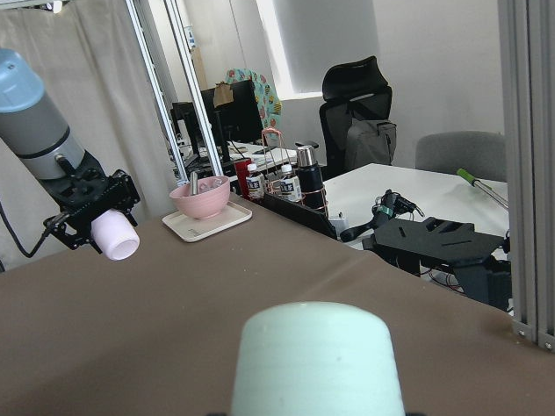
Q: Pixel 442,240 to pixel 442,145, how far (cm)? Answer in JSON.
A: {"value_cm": 86.9}
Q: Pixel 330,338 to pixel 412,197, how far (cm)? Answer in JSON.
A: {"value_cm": 125.6}
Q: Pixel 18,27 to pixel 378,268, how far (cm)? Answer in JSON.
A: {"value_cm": 170.9}
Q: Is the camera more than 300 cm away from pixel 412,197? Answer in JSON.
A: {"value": false}
